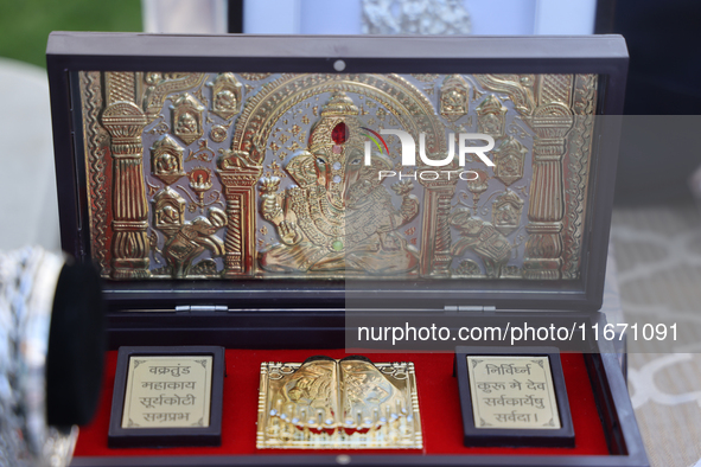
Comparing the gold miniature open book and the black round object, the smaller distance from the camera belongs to the black round object.
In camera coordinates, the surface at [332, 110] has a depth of 43.4 cm.
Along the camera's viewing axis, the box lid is 44.5 cm out.
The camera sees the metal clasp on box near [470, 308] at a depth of 46.0 cm.
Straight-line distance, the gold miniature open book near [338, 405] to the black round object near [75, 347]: 11.1 cm.
